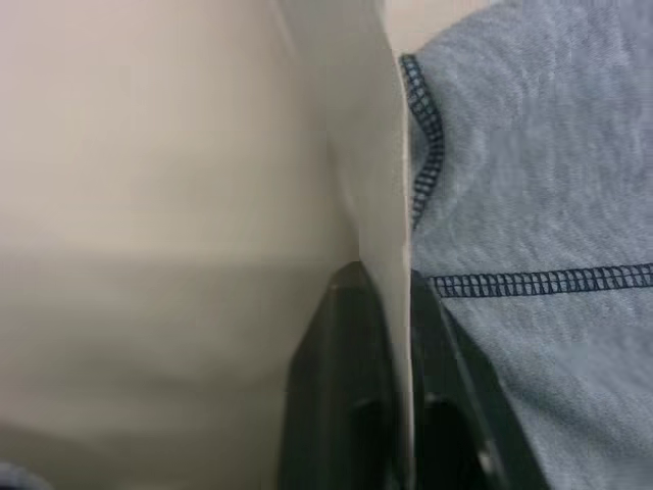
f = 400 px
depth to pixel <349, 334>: 6.5cm
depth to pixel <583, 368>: 9.1cm
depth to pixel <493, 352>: 9.1cm
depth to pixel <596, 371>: 9.1cm
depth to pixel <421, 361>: 6.2cm
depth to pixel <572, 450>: 8.9cm
